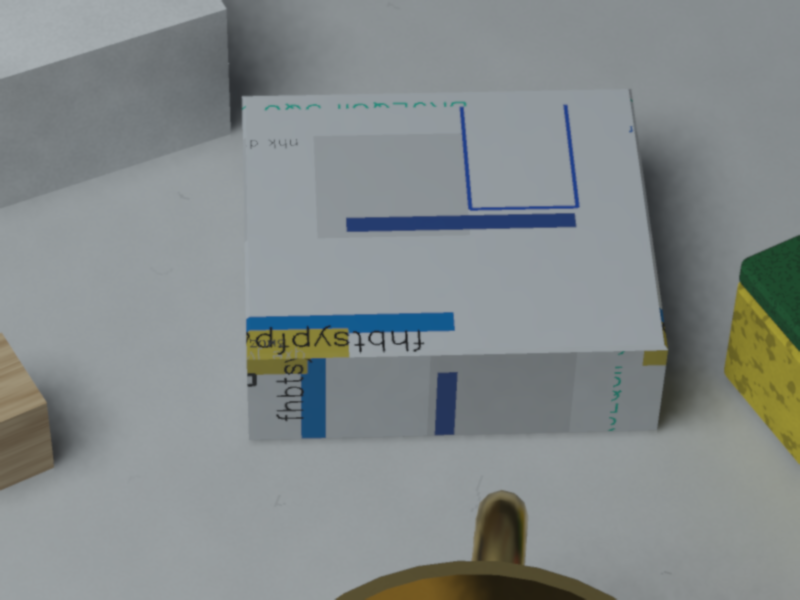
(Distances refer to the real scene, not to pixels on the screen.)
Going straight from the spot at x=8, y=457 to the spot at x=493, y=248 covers twelve centimetres.
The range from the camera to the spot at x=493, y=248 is sixty-four centimetres.
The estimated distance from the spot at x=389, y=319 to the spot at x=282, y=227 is four centimetres.
